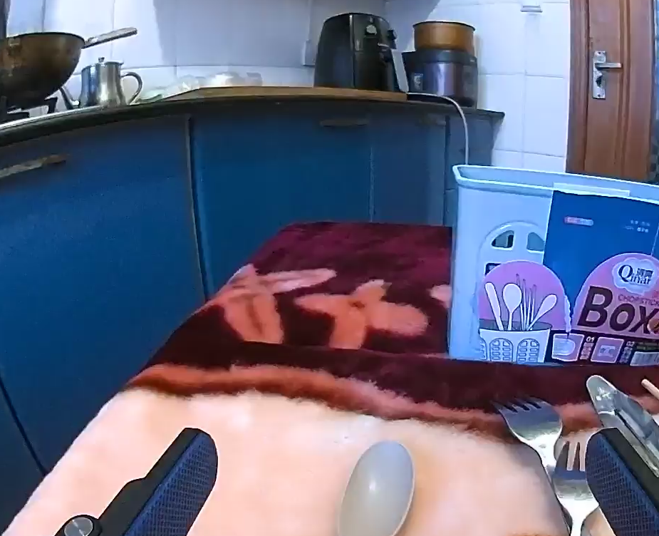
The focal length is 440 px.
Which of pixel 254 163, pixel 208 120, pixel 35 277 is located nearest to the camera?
pixel 35 277

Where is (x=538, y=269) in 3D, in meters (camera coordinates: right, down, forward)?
(0.111, -0.001, 0.218)

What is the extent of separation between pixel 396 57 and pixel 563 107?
64.6cm

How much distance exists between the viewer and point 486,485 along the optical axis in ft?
0.516

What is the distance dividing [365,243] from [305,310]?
17.5 centimetres

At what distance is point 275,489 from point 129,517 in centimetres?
11.0

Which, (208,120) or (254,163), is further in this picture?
(254,163)

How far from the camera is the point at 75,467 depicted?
17.8cm

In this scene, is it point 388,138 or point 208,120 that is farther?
point 388,138

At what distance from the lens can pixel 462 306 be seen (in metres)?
0.252

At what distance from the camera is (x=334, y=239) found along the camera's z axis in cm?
51.6

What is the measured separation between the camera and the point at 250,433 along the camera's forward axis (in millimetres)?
203

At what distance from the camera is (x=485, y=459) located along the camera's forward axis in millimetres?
171

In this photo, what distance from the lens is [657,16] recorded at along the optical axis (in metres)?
0.996

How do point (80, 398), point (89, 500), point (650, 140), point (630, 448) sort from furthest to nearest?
point (650, 140) > point (80, 398) > point (89, 500) > point (630, 448)

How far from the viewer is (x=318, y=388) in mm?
237

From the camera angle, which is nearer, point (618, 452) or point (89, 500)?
point (618, 452)

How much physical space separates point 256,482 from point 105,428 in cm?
9.9

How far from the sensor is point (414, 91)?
1.426 m

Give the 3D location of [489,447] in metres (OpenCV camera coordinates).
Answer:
(0.070, 0.081, 0.177)

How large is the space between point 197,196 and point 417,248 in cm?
39.1

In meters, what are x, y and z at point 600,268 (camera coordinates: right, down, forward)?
(0.146, -0.002, 0.207)

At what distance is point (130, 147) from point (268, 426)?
1.722 ft
